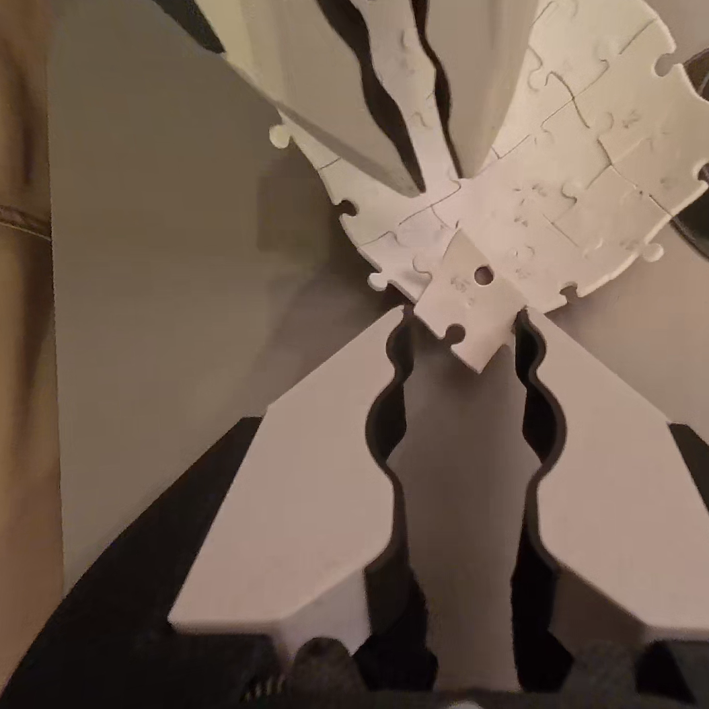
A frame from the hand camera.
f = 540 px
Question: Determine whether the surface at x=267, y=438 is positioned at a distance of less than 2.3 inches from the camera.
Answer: No

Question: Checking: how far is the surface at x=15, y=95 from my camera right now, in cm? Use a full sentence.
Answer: The surface at x=15, y=95 is at a depth of 25 centimeters.

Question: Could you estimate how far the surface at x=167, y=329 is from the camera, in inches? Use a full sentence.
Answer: The estimated depth of the surface at x=167, y=329 from the camera is 7 inches.

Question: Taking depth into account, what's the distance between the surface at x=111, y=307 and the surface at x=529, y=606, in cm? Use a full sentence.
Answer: The actual distance between the surface at x=111, y=307 and the surface at x=529, y=606 is close to 15 centimeters.

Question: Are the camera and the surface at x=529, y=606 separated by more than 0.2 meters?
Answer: No

